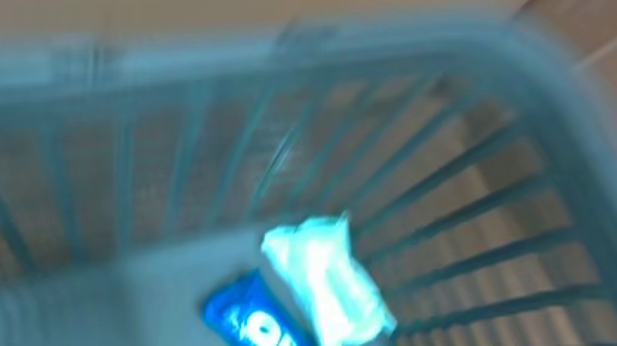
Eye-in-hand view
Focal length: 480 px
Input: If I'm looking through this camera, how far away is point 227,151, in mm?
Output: 283
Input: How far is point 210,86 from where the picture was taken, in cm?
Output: 22.0
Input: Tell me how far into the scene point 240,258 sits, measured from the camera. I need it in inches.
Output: 16.8
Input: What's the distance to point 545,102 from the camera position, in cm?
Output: 28.1
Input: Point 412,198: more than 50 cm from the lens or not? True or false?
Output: False.
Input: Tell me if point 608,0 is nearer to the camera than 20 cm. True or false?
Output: False.
